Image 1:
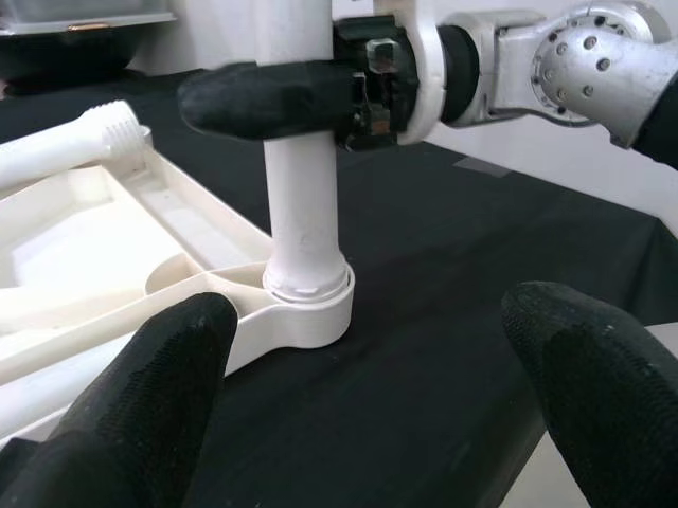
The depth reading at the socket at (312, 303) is 232 millimetres.
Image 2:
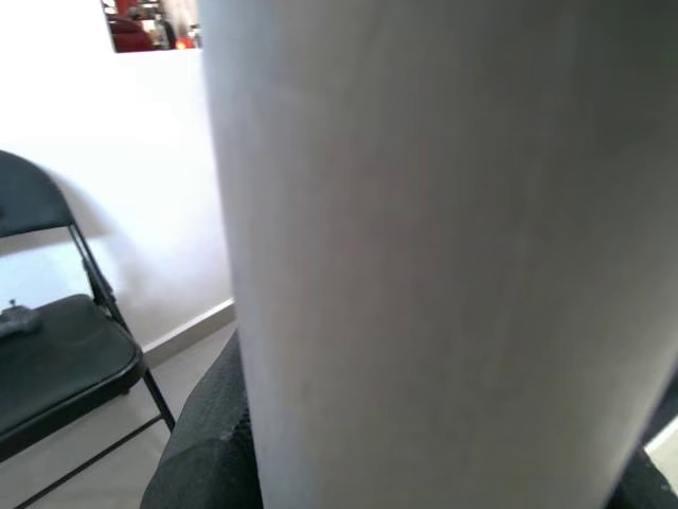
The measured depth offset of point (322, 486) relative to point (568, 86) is 23 millimetres.
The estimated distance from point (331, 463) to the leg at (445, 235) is 41 millimetres.
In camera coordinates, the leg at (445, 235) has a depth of 50 millimetres.
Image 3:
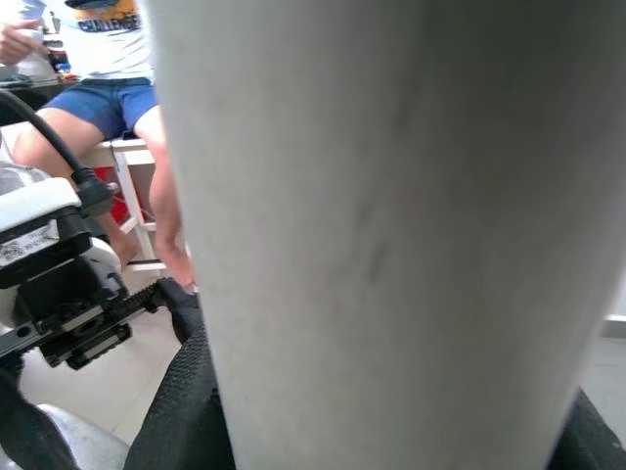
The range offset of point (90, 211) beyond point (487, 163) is 137 millimetres.
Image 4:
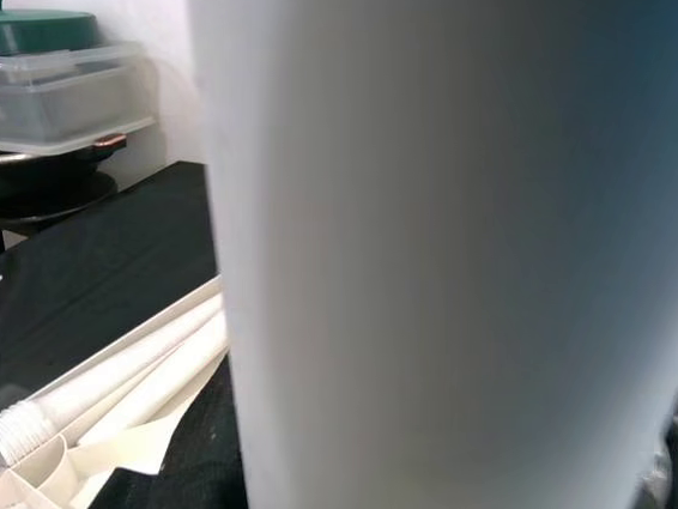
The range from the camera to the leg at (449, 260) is 49 millimetres.
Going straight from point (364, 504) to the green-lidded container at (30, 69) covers 721 millimetres.
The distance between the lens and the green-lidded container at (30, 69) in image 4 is 606 millimetres.
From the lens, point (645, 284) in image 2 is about 55 millimetres away.
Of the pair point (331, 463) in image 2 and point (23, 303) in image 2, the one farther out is point (23, 303) in image 2.
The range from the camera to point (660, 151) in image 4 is 46 millimetres.
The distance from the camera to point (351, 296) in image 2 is 55 millimetres.
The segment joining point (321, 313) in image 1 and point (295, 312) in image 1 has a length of 14 millimetres.
